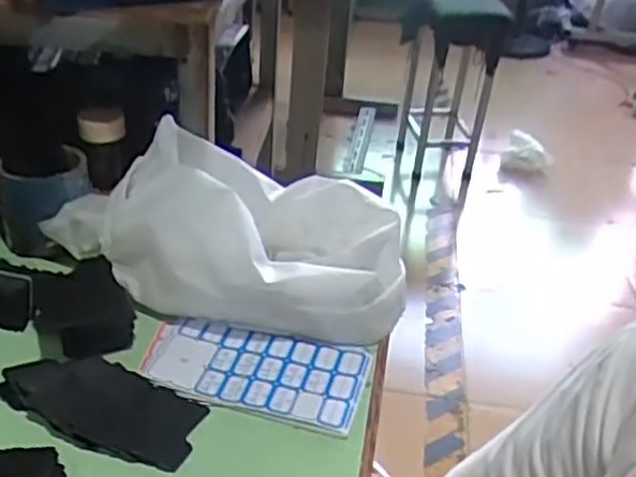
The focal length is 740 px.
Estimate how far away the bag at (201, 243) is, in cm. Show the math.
Endpoints: (62, 207), (393, 328)
Real size ≈ 39.4 cm
Apparent size = √((393 - 62)² + (328 - 207)²) = 352 px
Distance = focal length × real size / apparent size = 740 × 39.4 / 352 = 82.8 cm
